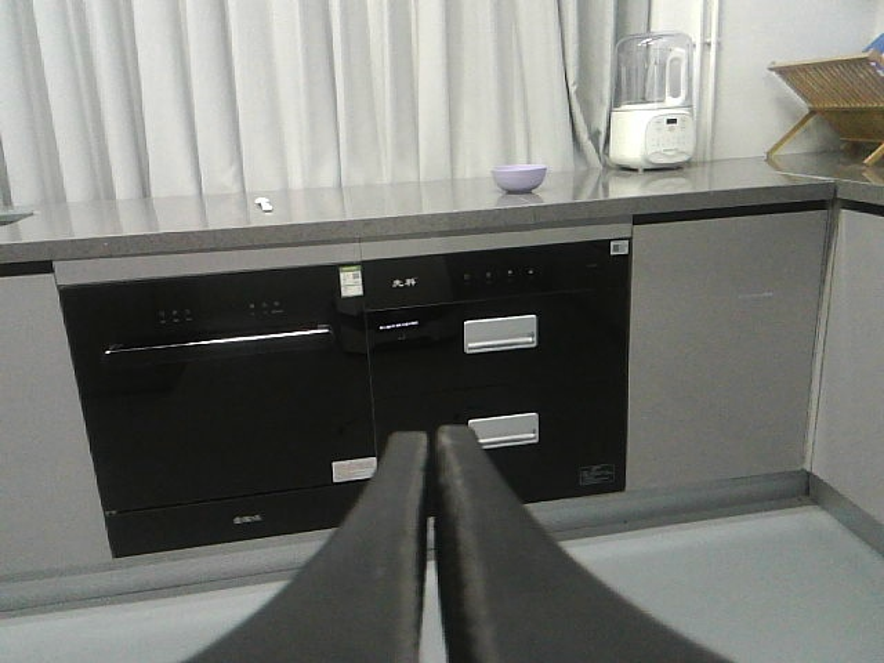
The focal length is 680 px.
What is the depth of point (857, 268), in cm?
148.7
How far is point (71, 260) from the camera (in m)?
1.32
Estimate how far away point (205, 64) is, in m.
1.85
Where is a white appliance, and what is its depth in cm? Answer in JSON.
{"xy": [652, 134], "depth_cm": 185.5}
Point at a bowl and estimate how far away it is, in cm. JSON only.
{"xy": [517, 178], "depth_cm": 157.5}
